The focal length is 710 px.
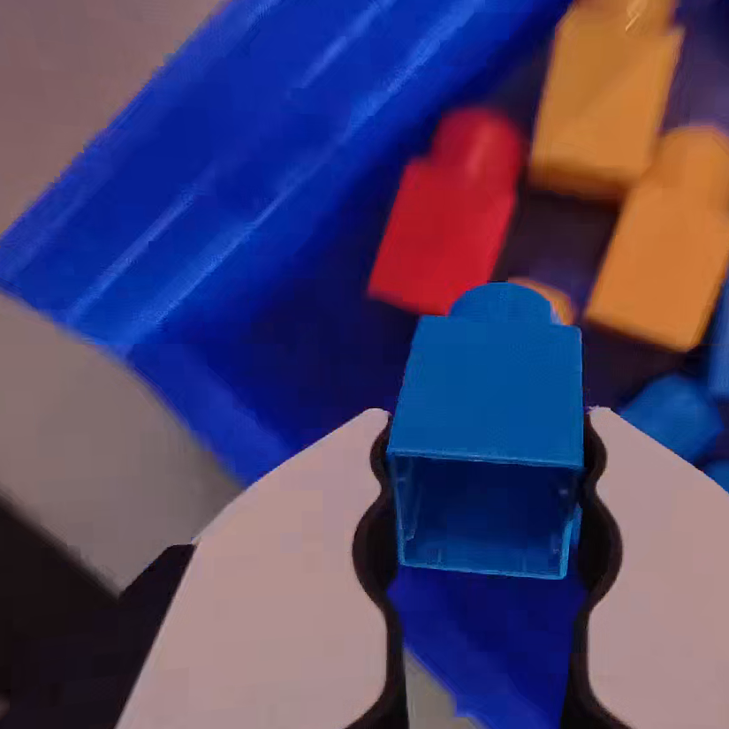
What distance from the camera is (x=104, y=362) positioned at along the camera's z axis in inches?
10.34

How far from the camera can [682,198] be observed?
18.8 cm

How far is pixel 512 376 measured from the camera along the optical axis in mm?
120

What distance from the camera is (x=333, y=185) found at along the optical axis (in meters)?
0.209

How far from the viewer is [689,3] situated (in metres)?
0.220

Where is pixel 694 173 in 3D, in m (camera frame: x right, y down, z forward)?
(0.093, -0.052, 0.191)

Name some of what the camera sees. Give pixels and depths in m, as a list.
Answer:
- single blue block (484,407): 0.115 m
- blue bin (246,132): 0.168 m

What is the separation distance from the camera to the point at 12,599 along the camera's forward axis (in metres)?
0.255

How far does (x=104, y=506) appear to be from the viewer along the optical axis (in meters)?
0.263

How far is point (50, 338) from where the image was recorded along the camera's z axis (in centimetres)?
26.7
